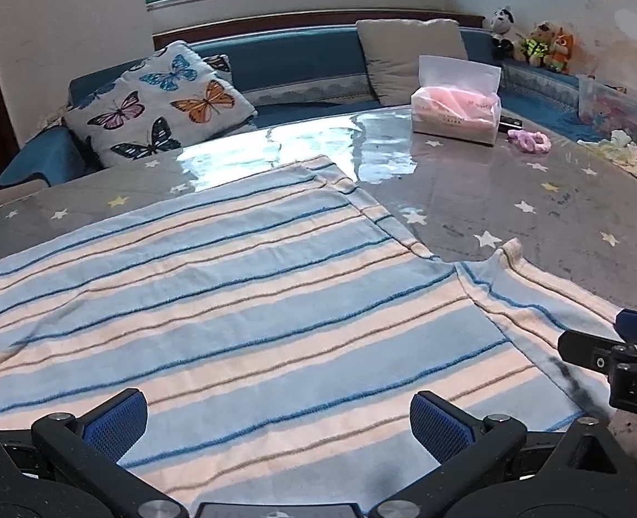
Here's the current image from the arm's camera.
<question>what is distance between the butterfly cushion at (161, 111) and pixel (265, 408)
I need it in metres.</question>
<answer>1.408m</answer>
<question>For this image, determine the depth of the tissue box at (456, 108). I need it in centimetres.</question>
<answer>51.6cm</answer>
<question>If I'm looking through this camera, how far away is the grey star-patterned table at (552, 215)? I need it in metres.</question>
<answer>0.369m</answer>
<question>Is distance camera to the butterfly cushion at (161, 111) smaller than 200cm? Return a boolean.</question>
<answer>true</answer>
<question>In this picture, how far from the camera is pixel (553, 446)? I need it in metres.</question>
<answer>0.084m</answer>
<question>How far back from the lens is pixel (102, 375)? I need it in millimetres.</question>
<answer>233mm</answer>
